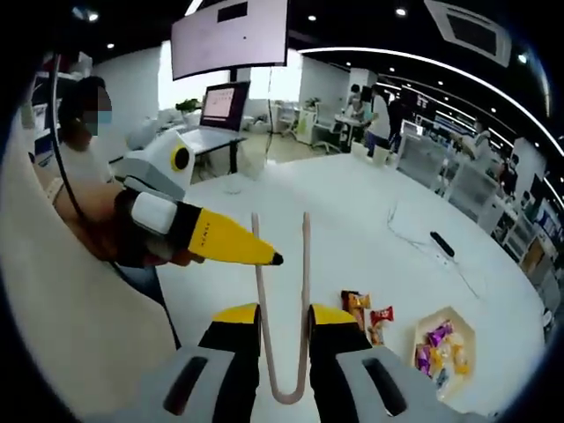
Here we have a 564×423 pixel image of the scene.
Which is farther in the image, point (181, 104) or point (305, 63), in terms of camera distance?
point (305, 63)

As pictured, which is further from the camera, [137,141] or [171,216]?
[137,141]

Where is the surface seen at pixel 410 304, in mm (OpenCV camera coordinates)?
(255, 177, 287)

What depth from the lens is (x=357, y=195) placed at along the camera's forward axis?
2.032ft

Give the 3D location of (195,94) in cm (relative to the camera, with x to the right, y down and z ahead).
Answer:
(-194.9, -266.3, 304.5)

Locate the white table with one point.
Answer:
[352,220]

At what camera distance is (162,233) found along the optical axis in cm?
10.0

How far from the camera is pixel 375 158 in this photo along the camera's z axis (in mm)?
853

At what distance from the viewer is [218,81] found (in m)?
3.114

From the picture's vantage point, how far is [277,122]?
416.2 centimetres

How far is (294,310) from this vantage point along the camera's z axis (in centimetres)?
28.1

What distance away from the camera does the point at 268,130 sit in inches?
168.00

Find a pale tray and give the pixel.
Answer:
(441, 348)

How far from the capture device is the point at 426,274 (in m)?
0.348

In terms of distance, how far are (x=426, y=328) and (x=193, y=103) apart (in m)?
3.042

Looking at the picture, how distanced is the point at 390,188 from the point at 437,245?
35.9 centimetres

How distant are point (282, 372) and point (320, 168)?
2.426 feet

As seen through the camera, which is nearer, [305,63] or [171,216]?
[171,216]

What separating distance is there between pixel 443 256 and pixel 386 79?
258.25 inches
